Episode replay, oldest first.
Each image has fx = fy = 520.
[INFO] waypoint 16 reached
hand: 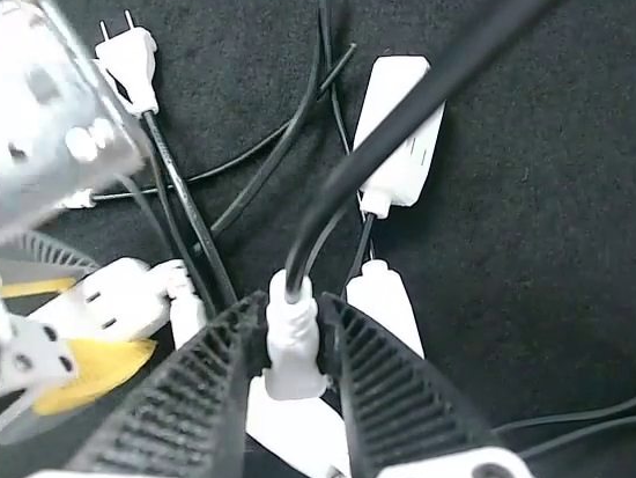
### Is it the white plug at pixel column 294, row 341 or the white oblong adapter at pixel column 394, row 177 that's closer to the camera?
The white plug

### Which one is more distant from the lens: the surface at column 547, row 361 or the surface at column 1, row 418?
The surface at column 547, row 361

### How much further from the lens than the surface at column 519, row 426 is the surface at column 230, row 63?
Approximately 2.2 inches

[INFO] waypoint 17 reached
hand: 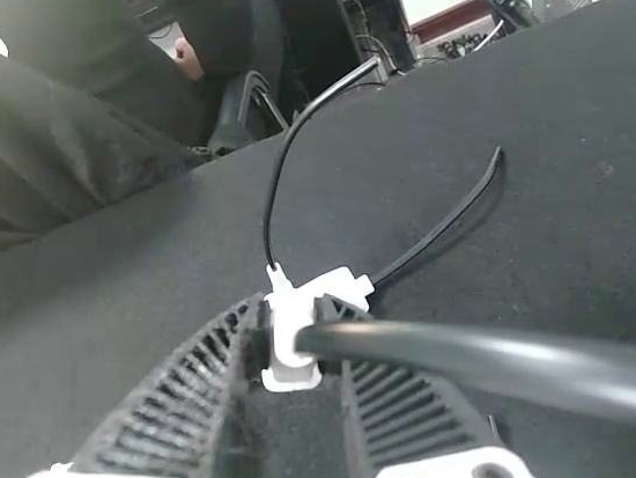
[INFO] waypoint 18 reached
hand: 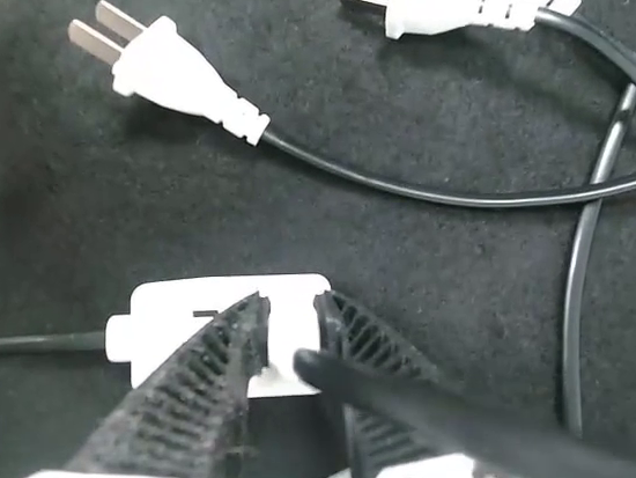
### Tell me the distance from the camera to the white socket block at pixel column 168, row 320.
Approximately 5.4 inches

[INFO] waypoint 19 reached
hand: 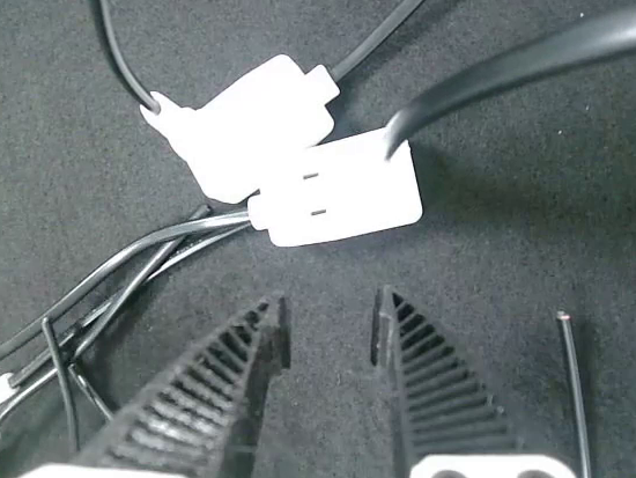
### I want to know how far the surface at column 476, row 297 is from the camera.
Approximately 6.5 inches

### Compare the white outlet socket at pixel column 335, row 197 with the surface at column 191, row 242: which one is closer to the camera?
The white outlet socket at pixel column 335, row 197

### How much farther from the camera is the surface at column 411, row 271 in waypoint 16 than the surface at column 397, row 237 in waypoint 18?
2.0 inches

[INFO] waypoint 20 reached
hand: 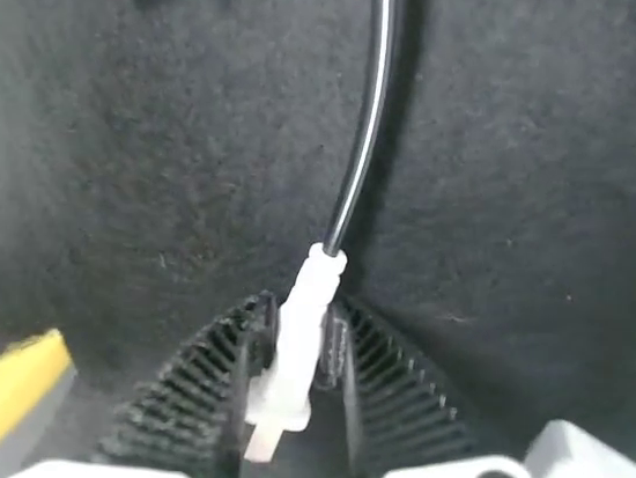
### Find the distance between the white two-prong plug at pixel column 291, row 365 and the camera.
Approximately 4.9 inches

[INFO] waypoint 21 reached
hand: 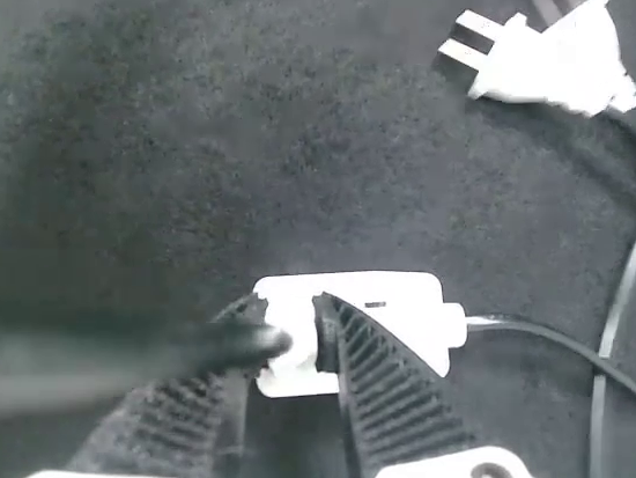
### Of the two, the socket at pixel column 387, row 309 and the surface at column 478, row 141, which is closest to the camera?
The socket at pixel column 387, row 309

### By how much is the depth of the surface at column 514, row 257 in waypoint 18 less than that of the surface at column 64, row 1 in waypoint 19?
2.9 inches

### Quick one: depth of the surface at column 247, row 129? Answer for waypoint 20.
Approximately 4.3 inches

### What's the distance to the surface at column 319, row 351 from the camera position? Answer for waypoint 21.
Approximately 4.9 inches

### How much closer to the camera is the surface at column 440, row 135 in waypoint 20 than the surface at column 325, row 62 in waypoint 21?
2.4 inches

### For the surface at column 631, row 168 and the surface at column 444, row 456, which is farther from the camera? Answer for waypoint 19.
The surface at column 631, row 168

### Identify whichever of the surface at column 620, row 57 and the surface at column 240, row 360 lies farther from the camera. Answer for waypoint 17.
The surface at column 620, row 57

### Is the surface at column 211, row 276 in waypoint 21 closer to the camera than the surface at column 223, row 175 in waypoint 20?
No

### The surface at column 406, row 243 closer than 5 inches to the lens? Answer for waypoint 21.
No

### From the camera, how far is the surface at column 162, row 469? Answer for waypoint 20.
Approximately 3.2 inches

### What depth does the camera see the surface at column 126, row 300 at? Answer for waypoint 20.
Approximately 5.2 inches

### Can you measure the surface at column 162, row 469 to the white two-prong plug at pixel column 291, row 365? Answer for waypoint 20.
Approximately 1.8 inches

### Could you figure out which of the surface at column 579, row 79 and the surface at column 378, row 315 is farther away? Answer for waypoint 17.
The surface at column 579, row 79

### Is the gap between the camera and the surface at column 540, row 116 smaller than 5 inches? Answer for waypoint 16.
No

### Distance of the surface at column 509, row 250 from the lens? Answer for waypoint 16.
Approximately 7.7 inches

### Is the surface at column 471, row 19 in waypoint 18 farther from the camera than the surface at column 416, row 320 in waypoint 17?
No

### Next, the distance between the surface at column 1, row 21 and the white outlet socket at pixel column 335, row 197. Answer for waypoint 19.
Approximately 7.3 inches

